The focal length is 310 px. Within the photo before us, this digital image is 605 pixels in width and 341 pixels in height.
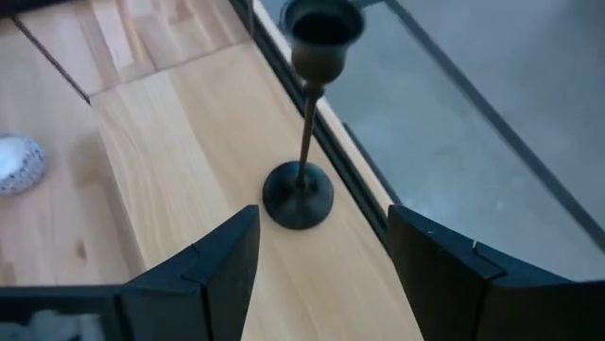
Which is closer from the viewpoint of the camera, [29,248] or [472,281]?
[472,281]

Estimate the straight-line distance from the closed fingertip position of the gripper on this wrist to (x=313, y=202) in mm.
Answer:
178

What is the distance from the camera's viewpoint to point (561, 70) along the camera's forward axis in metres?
1.602

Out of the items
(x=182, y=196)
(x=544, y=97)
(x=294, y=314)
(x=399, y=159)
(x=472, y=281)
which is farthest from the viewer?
(x=544, y=97)

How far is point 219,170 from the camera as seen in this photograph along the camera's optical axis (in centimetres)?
31.1

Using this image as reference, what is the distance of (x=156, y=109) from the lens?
13.18 inches

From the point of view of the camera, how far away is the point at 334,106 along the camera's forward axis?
1.420 meters

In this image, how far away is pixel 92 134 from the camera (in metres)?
0.367

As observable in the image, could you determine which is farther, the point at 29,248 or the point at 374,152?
the point at 374,152

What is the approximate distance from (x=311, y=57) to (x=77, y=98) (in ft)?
1.286

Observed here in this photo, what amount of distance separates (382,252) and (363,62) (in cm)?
141.9

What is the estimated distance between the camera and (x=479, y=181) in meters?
1.310

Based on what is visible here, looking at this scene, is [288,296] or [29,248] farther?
[29,248]

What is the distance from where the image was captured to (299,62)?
0.425ft

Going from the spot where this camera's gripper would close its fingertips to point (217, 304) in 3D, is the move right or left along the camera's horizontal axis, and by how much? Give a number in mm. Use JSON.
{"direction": "left", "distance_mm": 29}

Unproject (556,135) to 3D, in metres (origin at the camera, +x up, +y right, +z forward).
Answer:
(0.160, 1.202, 1.430)

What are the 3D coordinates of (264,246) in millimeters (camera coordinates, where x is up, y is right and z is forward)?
(-71, -34, 283)

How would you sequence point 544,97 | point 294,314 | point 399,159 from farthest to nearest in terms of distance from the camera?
point 544,97
point 399,159
point 294,314

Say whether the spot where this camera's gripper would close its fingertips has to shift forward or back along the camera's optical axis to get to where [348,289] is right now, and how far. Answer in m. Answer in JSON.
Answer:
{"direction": "forward", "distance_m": 0.164}

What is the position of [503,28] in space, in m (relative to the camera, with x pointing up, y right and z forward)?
(0.794, 1.141, 1.715)

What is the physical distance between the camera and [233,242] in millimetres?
77

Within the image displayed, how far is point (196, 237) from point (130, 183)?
87mm

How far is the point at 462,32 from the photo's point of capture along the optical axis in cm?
168.1

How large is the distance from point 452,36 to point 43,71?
71.57 inches

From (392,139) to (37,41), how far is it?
4.019ft

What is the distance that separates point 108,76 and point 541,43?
211.7cm

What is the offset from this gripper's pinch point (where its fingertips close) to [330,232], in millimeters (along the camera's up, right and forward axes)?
(-41, 17, 183)
